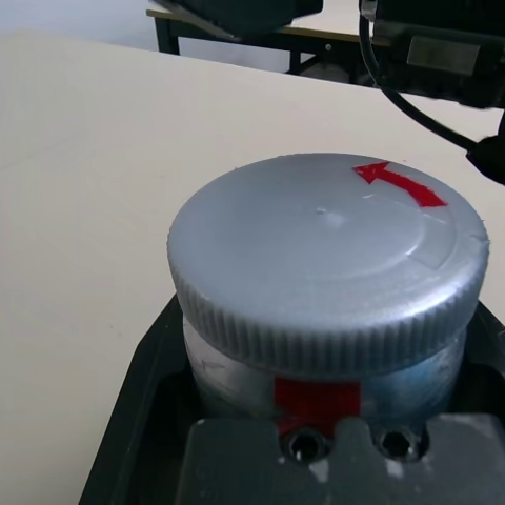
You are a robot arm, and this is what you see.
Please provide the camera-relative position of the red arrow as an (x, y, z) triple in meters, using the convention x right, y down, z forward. (0.027, -0.012, 0.083)
